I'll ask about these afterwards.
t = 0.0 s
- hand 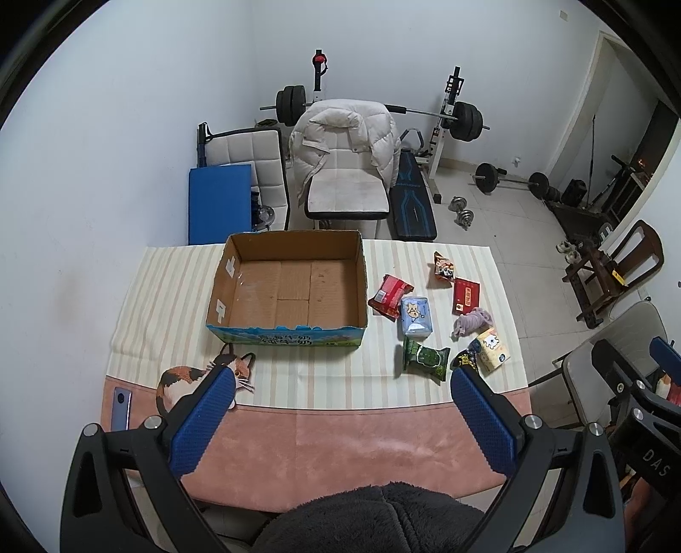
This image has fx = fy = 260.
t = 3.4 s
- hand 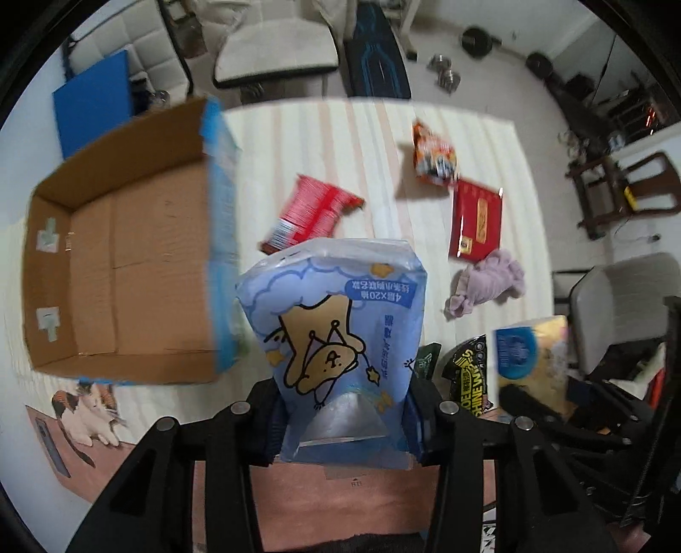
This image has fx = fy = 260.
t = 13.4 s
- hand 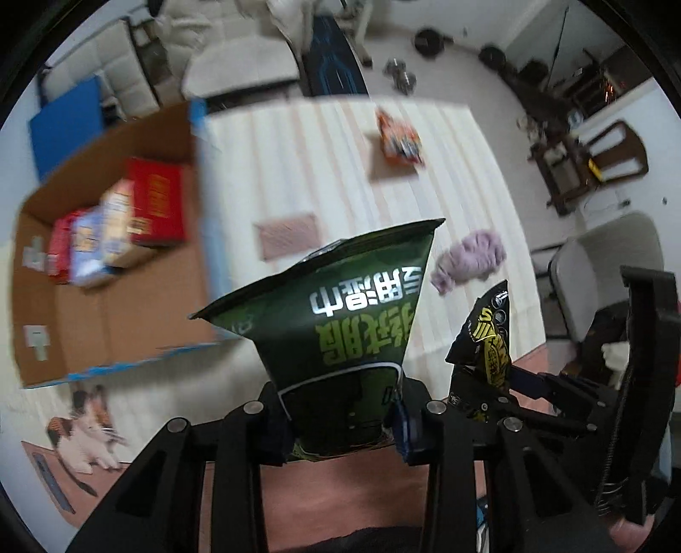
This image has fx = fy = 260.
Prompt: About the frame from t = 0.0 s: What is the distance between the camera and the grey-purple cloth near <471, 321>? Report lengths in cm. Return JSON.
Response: {"value_cm": 58.2}

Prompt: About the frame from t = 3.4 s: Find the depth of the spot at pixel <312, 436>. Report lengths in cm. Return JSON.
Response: {"value_cm": 8.5}

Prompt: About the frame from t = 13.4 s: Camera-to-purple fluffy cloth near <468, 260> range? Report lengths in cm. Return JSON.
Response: {"value_cm": 32.7}

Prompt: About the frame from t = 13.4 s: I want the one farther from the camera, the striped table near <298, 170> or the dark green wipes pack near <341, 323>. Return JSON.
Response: {"value": "striped table"}

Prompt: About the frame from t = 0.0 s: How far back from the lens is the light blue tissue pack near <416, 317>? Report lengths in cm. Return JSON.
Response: {"value_cm": 59.4}

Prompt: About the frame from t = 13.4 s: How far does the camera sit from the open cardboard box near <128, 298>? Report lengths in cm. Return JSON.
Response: {"value_cm": 25.0}

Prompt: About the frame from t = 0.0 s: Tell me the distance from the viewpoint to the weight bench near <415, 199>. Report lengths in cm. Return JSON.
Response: {"value_cm": 169.1}

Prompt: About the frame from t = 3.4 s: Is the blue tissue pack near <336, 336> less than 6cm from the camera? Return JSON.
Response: {"value": false}

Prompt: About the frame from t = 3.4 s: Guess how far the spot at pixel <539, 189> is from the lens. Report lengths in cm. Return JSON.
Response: {"value_cm": 113.8}

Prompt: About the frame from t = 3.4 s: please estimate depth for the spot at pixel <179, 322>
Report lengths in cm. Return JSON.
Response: {"value_cm": 27.7}

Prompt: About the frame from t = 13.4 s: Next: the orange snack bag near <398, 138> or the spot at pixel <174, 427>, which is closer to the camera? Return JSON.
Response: {"value": "spot at pixel <174, 427>"}

